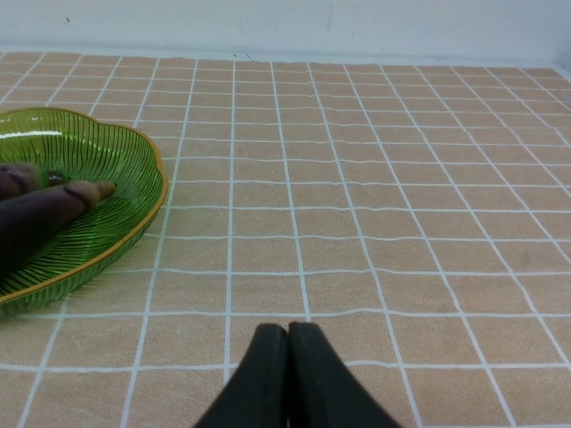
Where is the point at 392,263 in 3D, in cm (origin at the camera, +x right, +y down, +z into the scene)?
(7.3, 3.3, 36.7)

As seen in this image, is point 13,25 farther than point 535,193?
Yes

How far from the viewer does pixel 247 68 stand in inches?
26.82

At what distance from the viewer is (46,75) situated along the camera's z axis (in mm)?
617

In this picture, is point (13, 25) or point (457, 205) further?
point (13, 25)

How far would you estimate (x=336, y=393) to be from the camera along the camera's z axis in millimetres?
84

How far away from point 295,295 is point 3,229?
0.17 meters

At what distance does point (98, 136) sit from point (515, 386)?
1.112 feet

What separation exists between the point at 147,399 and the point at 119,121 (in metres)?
0.34

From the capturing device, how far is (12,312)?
0.28 metres

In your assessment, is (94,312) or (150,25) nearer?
(94,312)

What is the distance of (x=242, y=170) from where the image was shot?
461 millimetres

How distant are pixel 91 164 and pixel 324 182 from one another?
18.8cm

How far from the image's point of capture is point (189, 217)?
396mm

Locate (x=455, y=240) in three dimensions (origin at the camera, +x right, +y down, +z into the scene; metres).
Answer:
(0.123, 0.019, 0.394)

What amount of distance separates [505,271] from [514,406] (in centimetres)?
11.3

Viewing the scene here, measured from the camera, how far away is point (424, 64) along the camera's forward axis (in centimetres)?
73.2

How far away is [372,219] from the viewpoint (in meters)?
0.41

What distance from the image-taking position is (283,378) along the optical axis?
0.09 metres

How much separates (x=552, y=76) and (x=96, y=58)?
589 millimetres

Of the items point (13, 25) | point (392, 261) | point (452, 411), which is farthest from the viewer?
point (13, 25)

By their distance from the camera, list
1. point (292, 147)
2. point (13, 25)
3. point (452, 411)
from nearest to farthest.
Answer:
point (452, 411) → point (292, 147) → point (13, 25)

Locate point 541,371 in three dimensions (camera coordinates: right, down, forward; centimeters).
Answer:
(13.9, 8.6, 29.7)
